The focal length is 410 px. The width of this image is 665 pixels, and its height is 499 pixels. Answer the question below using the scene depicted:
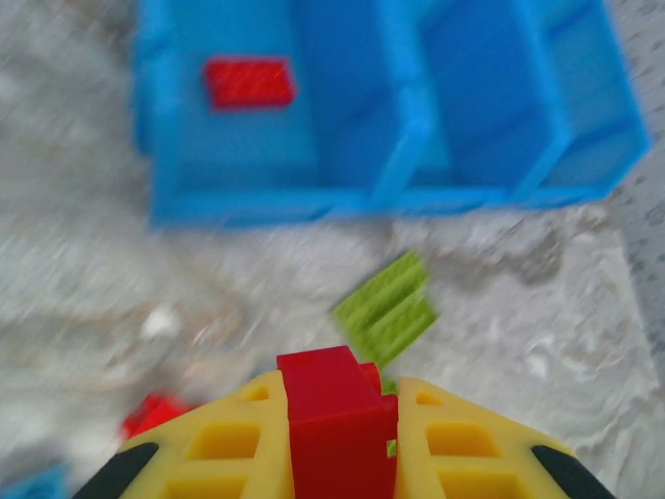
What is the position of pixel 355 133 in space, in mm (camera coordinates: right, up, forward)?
(13, 83, 290)

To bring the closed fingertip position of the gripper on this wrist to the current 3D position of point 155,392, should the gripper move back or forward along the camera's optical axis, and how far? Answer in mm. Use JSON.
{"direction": "forward", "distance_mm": 156}

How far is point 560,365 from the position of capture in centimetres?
43.4

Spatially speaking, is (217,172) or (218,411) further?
(217,172)

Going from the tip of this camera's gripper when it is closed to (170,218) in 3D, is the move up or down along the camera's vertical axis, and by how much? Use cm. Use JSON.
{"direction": "up", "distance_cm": 5.2}

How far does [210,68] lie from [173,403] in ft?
0.741

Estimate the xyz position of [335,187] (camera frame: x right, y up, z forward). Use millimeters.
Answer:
(-2, 49, 321)

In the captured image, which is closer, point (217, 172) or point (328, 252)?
point (217, 172)

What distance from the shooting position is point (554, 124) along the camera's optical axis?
0.324 m

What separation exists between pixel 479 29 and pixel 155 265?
0.346 meters

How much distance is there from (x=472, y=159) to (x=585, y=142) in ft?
0.514

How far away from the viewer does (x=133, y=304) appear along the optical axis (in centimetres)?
25.4

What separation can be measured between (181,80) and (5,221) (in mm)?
148

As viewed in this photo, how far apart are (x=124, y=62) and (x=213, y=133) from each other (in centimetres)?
7.6

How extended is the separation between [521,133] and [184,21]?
287mm

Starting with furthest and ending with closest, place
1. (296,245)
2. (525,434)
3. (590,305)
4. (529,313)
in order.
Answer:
(590,305) → (529,313) → (296,245) → (525,434)

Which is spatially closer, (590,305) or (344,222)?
(344,222)

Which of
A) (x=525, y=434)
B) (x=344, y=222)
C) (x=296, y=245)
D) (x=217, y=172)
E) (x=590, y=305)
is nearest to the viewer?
(x=525, y=434)

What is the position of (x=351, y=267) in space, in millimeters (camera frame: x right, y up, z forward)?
(12, -14, 336)

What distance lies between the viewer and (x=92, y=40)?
277 mm

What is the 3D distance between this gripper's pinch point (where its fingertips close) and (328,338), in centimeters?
22.2

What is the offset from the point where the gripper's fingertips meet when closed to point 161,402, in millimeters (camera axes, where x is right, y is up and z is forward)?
(-98, -49, 130)

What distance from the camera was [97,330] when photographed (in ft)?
0.793

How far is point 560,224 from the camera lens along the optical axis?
491mm

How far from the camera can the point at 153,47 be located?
0.180 m

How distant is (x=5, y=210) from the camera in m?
0.233

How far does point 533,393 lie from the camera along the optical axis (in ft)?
1.332
